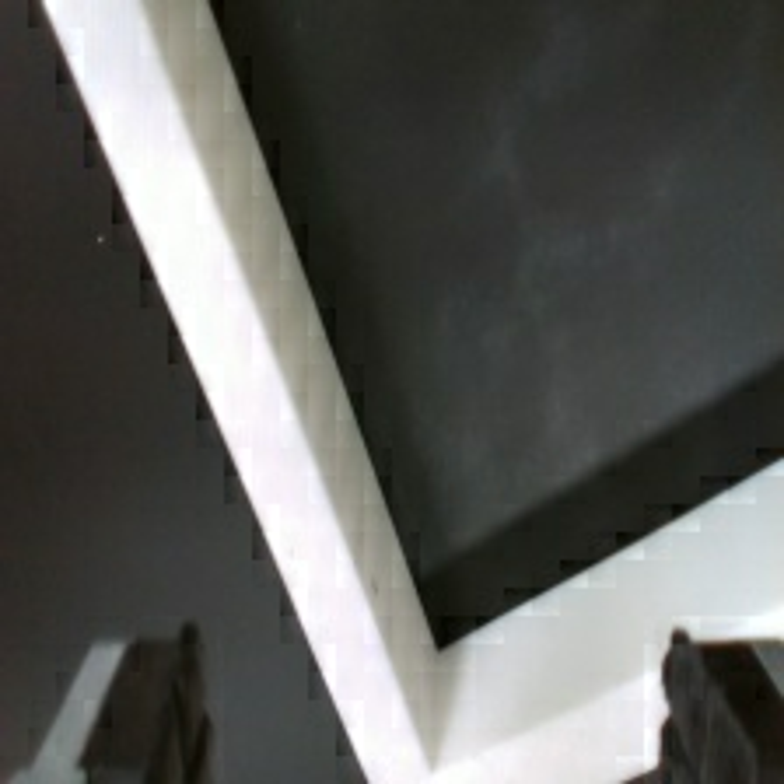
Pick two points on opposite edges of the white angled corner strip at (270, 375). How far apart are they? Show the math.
Actual span ≈ 3.5 cm
Endpoints: (211, 400), (331, 350)
Span in the image = √((331 - 211)² + (400 - 350)²) = 130 px
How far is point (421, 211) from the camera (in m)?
0.15
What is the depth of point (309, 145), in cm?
15.2
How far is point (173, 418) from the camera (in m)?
0.18
